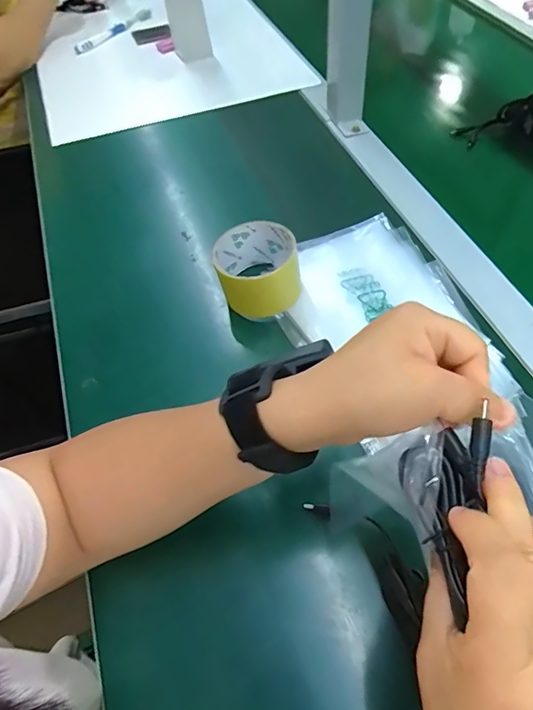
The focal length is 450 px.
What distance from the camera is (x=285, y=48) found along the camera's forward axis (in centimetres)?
118.6

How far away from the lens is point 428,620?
0.647 ft

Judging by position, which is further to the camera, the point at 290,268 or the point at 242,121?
the point at 242,121

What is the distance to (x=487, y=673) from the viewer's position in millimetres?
150

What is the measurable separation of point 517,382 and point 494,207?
2.602 feet

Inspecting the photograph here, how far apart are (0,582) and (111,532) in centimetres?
6.8

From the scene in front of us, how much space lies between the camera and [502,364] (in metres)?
0.40

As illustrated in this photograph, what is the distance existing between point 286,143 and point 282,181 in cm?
7.2

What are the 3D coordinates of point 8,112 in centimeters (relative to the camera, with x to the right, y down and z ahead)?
(-48.5, -46.1, 89.4)

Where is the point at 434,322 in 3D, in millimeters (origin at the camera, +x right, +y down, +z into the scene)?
(82, -16, 213)

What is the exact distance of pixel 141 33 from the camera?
0.86 meters

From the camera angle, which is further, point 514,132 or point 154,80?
point 154,80

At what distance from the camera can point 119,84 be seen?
2.941ft

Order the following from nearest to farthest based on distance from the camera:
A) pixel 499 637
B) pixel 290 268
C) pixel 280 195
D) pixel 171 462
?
1. pixel 499 637
2. pixel 171 462
3. pixel 290 268
4. pixel 280 195

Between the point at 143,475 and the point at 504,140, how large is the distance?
0.69m

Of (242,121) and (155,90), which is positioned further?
(155,90)

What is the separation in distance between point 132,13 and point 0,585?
39.44 inches

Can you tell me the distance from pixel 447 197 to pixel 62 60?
35.54 inches

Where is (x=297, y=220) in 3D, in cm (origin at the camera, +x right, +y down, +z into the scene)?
(6.5, -26.5, 87.5)

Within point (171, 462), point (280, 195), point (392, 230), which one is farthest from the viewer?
point (280, 195)

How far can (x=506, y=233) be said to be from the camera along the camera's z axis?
3.393ft

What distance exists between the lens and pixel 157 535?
0.31 m

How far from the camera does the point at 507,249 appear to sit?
3.460 feet
